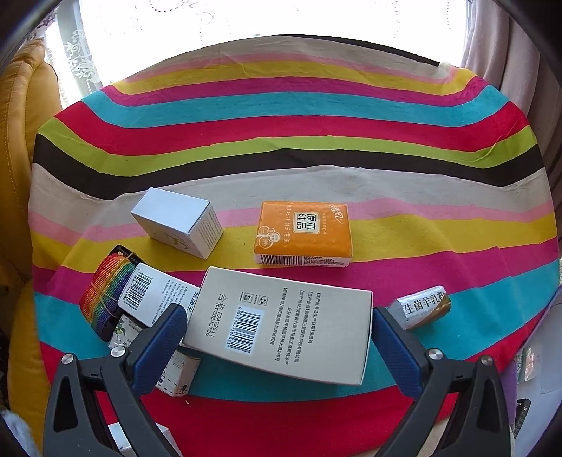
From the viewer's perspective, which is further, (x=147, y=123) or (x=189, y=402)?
(x=147, y=123)

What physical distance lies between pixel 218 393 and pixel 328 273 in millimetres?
128

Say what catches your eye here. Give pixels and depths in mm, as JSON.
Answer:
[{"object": "large white box", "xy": [281, 327], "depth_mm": 101}]

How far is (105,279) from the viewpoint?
0.14m

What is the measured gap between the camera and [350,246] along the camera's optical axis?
154 millimetres

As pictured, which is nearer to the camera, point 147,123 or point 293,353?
point 293,353

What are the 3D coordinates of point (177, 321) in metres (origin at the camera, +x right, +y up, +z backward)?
(-0.049, -0.039, -0.095)

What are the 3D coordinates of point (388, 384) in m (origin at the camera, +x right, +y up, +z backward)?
(0.081, -0.103, -0.118)

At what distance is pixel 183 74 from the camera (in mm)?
313

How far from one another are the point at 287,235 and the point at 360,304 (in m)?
0.08

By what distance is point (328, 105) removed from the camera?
12.90 inches

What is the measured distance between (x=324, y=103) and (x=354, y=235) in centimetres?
28.5

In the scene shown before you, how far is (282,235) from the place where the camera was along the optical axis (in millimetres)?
161

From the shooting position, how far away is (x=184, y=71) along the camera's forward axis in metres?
0.31

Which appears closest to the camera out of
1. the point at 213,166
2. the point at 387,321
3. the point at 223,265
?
the point at 387,321

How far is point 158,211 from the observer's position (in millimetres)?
169

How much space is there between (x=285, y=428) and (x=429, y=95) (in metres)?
0.61

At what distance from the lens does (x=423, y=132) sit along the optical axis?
30.0 centimetres
